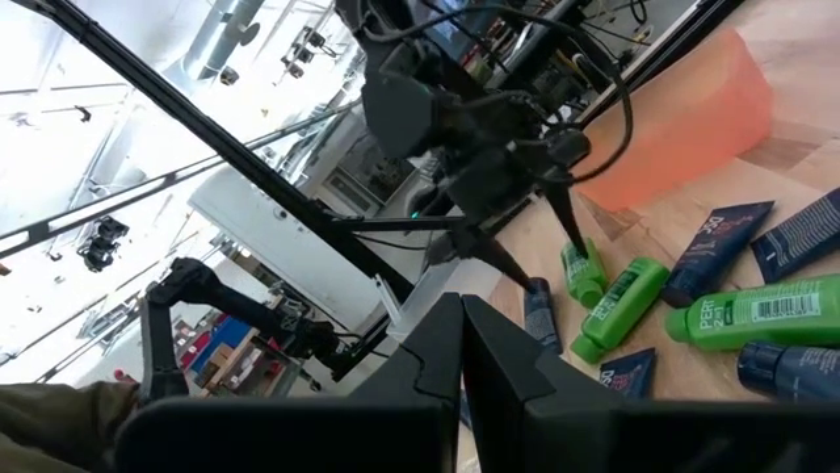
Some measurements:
Q: Would the cap seen at [759, 355] lead if the green Pert bottle seen at [587, 281] and the cap seen at [759, 355] got reeled in toward the camera together?
A: Yes.
Q: Scanning the image like a line of Arabic text, which would you come to first, the cap seen at [759, 355] or the green Pert bottle seen at [587, 281]?
A: The cap.
Q: Placing cropped thumbnails of the green Pert bottle seen at [587, 281] and the cap seen at [759, 355] side by side in their original left-to-right order, which would be at the left end, the cap seen at [759, 355] or the green Pert bottle seen at [587, 281]?
A: The green Pert bottle.
Q: Would the green Pert bottle seen at [587, 281] need a longer hook than the cap seen at [759, 355] to pull it in to the camera?
A: Yes.
Q: Suppose the image is rotated 180 degrees. Which of the green Pert bottle seen at [587, 281] or the cap seen at [759, 355] would end up nearer the bottom edge?
A: The green Pert bottle.
